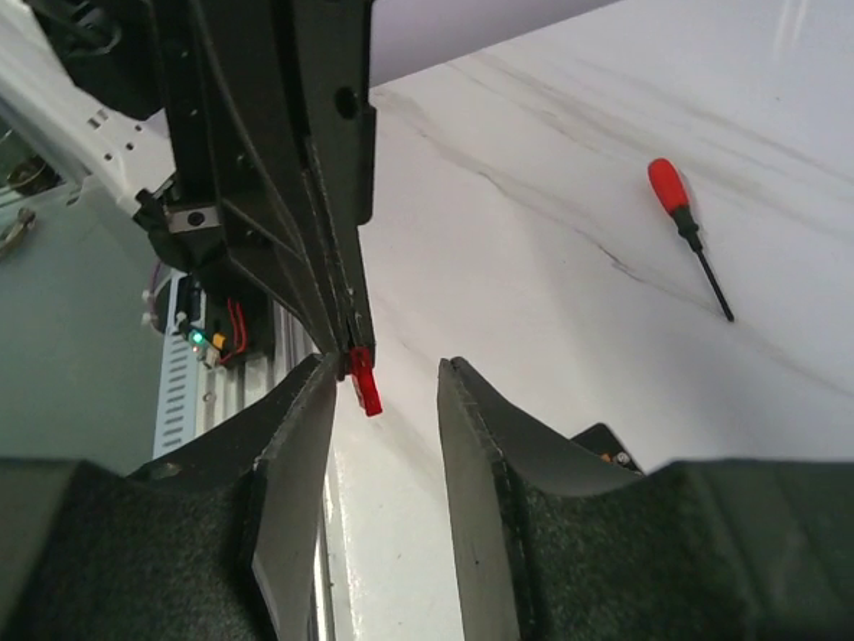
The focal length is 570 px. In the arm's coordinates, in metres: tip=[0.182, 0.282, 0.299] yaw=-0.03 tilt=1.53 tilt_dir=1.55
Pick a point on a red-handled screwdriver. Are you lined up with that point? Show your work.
Red-handled screwdriver: at (681, 223)
Spot straight below the gripper: (494, 582)
Error right in the picture: about 0.182 m
Error up in the picture: about 0.258 m
Picture right, in the arm's axes = (cos(yaw), sin(yaw)) = (cos(-0.03), sin(-0.03)) = (1.000, -0.030)
Picture up, in the arm's axes = (-sin(yaw), cos(yaw)) = (0.030, 1.000)
Move = error right * picture right + error up * picture up = 0.182 * (1.000, -0.030) + 0.258 * (0.030, 1.000) = (0.190, 0.253) m
New position = tip + move = (0.182, 0.282) + (0.190, 0.253) = (0.372, 0.535) m
Length of the move = sqrt(0.190^2 + 0.253^2) = 0.316 m
Lined up (within 0.02 m)? 0.316 >= 0.02, so no
